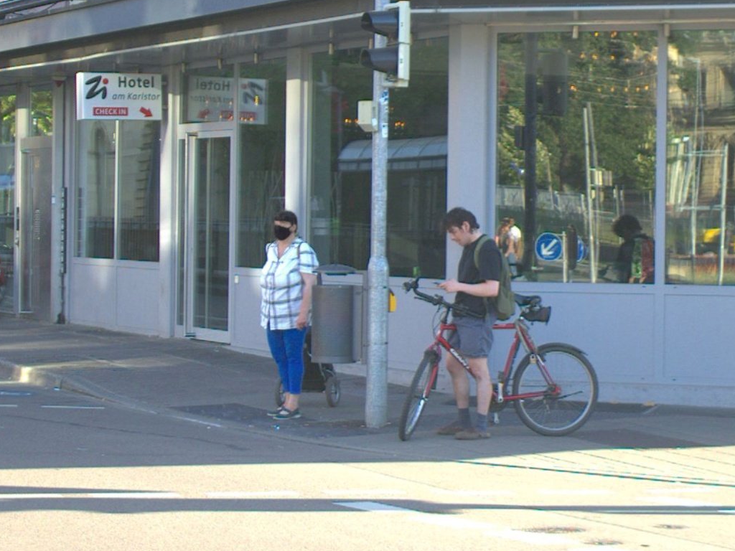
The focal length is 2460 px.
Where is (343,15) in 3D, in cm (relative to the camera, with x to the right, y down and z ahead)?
(-20, -218, 2076)

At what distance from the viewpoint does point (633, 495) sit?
1443 centimetres

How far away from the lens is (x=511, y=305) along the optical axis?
17.6 m

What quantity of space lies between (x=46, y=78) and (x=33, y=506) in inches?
740

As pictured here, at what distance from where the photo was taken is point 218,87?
26.6 metres

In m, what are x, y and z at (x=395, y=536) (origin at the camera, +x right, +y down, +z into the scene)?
(0.13, 1.24, 11.86)

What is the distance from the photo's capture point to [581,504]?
13.9 metres

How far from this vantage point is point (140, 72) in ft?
86.3

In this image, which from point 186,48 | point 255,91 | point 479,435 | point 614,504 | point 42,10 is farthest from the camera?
point 42,10

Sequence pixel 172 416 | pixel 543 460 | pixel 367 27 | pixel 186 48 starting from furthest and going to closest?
pixel 186 48 > pixel 367 27 > pixel 172 416 > pixel 543 460

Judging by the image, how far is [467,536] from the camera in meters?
12.0

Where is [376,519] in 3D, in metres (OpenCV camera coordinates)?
(0.04, 1.24, 12.58)

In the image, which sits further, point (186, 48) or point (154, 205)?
point (154, 205)

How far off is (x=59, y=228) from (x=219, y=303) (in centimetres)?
521

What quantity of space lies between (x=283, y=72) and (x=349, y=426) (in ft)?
31.0

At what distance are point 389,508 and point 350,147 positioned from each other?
1062 cm

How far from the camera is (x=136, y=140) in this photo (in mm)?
28036

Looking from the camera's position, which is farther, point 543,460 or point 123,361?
point 123,361

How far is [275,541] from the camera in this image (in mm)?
11667

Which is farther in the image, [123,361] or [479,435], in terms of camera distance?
[123,361]

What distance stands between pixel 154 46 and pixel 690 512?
42.4ft

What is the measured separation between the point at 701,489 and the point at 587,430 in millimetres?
2991

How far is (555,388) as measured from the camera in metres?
17.9
